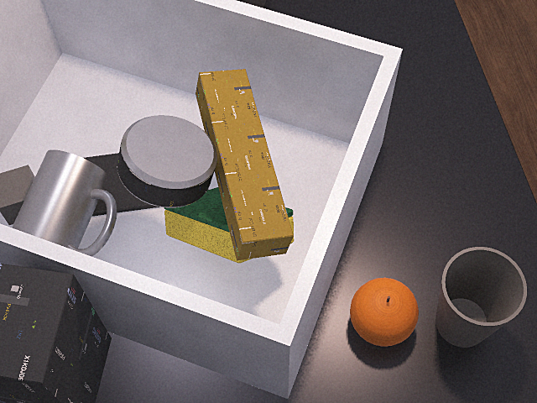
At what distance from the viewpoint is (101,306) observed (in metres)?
0.74

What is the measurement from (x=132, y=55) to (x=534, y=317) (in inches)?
19.94

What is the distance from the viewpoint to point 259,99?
2.954ft

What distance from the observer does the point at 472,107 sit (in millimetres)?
933

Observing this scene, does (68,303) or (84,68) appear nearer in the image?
(68,303)

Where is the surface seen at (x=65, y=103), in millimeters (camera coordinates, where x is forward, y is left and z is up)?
(938, 230, 111)

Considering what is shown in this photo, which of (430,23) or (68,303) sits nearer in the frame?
(68,303)

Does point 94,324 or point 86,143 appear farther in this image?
point 86,143

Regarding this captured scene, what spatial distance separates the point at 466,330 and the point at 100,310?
332mm

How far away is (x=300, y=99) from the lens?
871mm

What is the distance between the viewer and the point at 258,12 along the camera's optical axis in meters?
0.78

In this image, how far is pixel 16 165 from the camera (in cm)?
90.3

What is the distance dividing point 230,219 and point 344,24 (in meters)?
0.37

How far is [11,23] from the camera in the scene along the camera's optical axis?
0.84 metres

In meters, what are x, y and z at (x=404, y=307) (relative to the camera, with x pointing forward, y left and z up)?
(0.768, -0.125, -0.098)

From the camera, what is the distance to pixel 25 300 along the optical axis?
0.66 metres

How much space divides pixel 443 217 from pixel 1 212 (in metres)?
0.46
